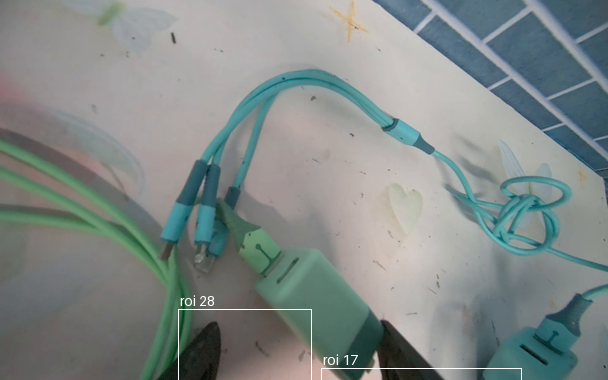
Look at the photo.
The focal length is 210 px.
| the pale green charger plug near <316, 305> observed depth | 0.077 metres |
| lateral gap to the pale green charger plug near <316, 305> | 0.008 metres to the right |
